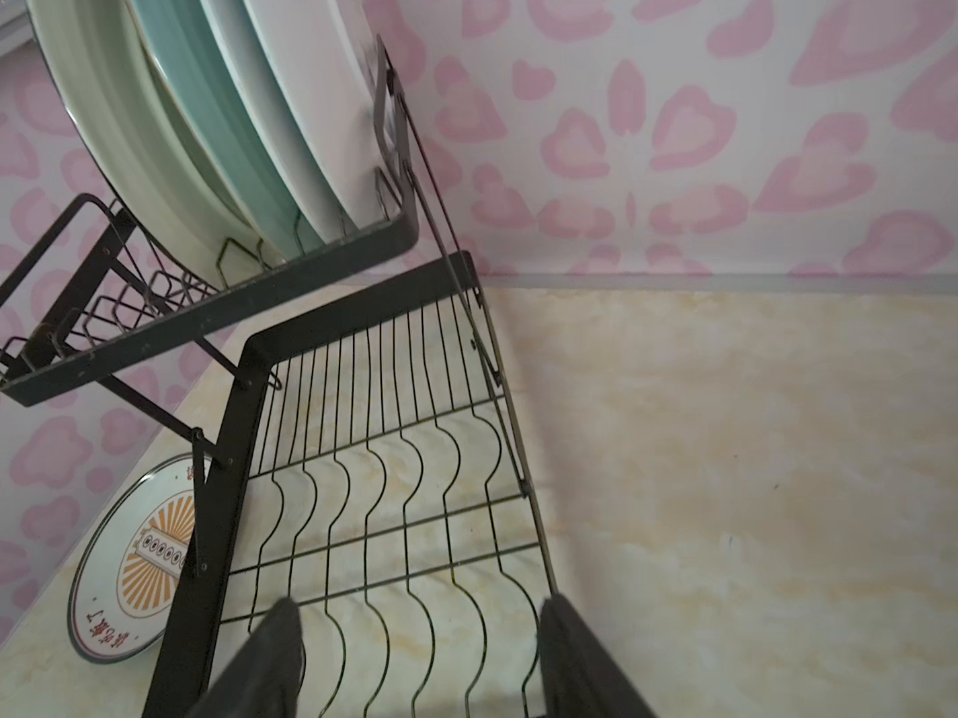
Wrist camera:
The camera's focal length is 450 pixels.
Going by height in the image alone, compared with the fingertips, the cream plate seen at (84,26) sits higher.
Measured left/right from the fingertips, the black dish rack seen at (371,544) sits 1.5 inches to the left.
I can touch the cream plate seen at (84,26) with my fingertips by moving 5.3 inches to the left, 4.8 inches up and 6.1 inches forward.
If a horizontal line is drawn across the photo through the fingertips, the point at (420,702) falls below it.
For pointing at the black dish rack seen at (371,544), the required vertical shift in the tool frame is down.
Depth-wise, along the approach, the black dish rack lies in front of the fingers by 8.4 inches.
